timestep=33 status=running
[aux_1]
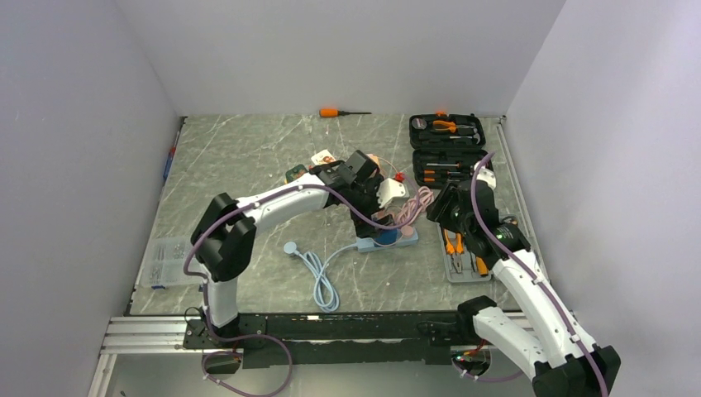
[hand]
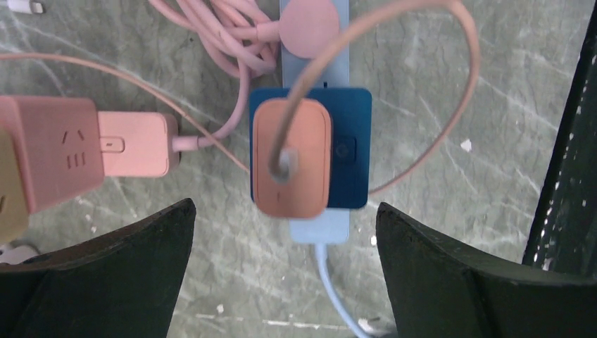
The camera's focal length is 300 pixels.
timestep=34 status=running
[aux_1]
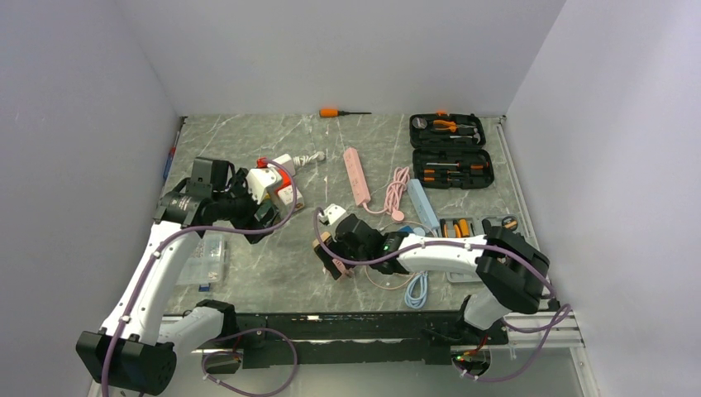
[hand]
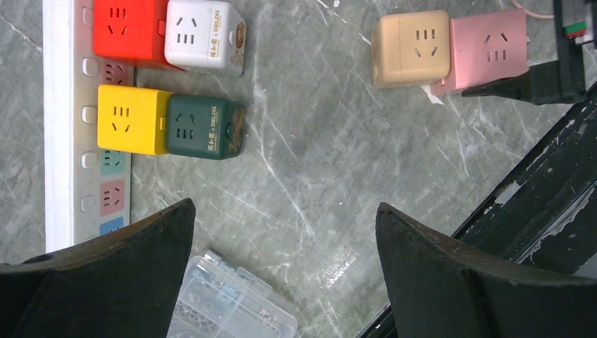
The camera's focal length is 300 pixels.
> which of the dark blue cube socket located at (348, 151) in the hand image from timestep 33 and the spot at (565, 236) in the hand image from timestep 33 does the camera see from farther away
The spot at (565, 236) in the hand image from timestep 33.
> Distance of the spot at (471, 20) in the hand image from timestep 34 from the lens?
9.9 inches.
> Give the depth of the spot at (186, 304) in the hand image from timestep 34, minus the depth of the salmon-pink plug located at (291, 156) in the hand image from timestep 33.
8.5 inches.
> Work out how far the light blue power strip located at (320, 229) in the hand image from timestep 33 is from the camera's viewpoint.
8.6 inches.
